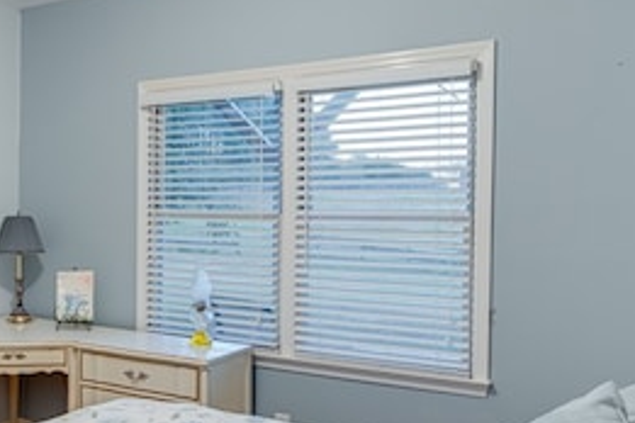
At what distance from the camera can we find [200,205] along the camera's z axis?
12.6ft

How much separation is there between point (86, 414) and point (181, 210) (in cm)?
166

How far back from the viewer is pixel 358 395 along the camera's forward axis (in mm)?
3465

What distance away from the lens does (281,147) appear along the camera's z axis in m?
3.64

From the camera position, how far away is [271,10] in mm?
3634

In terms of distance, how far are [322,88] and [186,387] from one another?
1.52 meters

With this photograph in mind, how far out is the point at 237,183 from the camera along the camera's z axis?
375 cm

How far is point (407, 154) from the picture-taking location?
3413 millimetres

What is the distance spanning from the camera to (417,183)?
11.1ft

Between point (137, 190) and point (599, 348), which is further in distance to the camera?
point (137, 190)

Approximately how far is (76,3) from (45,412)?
2435mm

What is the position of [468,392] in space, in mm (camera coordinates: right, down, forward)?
(592, 762, 3289)

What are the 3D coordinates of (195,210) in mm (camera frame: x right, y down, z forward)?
(-659, -6, 3832)

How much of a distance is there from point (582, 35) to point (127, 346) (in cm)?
231

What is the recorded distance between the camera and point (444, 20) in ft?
10.9

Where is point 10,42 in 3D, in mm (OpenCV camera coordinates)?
(-1859, -1036, 4152)

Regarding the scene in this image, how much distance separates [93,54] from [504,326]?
2.56 m

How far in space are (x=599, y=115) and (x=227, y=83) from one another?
1.64 meters

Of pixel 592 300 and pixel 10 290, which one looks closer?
pixel 592 300

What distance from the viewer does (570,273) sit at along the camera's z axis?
316cm
